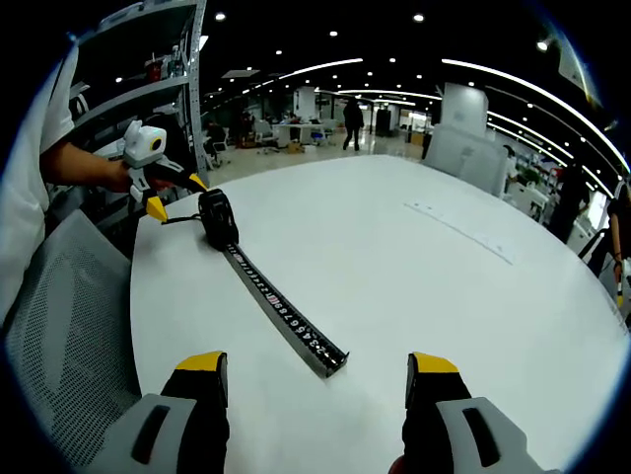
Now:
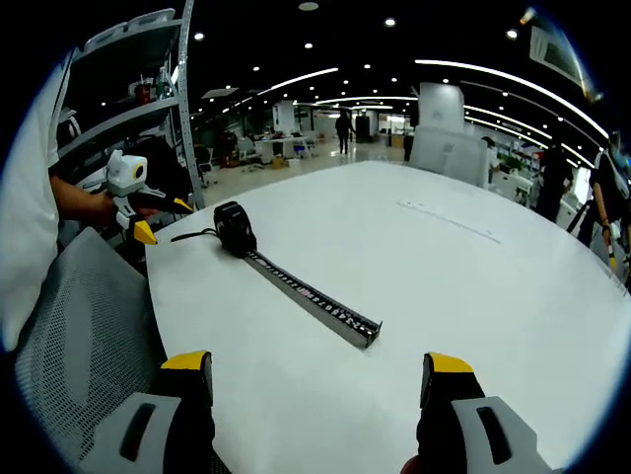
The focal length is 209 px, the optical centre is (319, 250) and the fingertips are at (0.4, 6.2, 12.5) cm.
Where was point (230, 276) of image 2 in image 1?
[206, 269]
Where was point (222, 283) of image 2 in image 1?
[198, 277]
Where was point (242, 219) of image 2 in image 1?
[222, 210]
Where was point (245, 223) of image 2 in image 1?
[227, 214]
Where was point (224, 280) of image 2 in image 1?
[200, 274]
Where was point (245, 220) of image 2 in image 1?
[227, 211]
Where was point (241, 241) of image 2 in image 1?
[221, 232]
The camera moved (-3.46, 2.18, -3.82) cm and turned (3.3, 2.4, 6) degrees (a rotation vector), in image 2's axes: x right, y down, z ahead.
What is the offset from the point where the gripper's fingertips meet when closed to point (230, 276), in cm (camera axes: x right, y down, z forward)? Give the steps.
Match in image 1: (206, 269)
Lens distortion: too large to triangulate
Depth ≈ 30.1 cm
Right of the camera ≈ -13.7 cm
Down from the camera ≈ 4.0 cm
From the fingertips = (right, down, depth) - fingertips = (-13.7, 4.0, 30.1) - (0.4, 6.2, 12.5) = (-14.1, -2.2, 17.6) cm
Between the fingers? no
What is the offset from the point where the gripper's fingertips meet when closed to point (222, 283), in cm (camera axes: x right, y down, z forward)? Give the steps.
Match in image 1: (198, 277)
Lens distortion: too large to triangulate
Depth ≈ 28.5 cm
Right of the camera ≈ -14.4 cm
Down from the camera ≈ 5.0 cm
From the fingertips = (right, down, depth) - fingertips = (-14.4, 5.0, 28.5) - (0.4, 6.2, 12.5) = (-14.8, -1.2, 16.0) cm
Between the fingers? no
